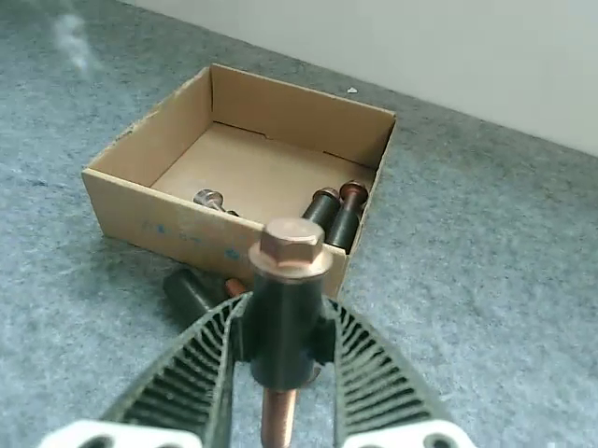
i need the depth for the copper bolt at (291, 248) 101 mm.
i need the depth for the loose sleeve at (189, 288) 227 mm.
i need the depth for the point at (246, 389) 207 mm.
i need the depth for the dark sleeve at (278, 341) 109 mm.
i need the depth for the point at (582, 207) 342 mm.
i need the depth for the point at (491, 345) 240 mm.
